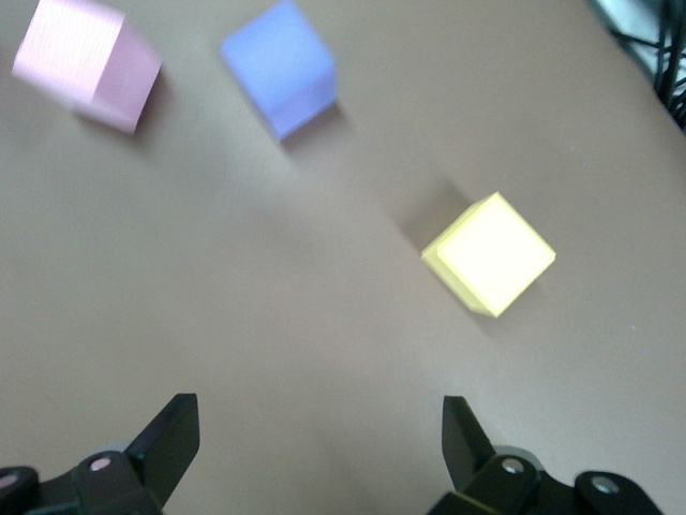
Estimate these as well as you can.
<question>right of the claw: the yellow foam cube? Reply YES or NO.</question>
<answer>YES</answer>
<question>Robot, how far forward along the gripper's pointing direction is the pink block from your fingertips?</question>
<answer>The pink block: 0.14 m.</answer>
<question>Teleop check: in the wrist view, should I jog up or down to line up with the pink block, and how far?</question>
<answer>Just 0.20 m up.</answer>
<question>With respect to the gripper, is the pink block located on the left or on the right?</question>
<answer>left</answer>
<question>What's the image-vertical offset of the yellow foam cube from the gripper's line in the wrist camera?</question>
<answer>Looks like 0.06 m up.</answer>
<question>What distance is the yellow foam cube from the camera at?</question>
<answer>0.29 m or so.</answer>
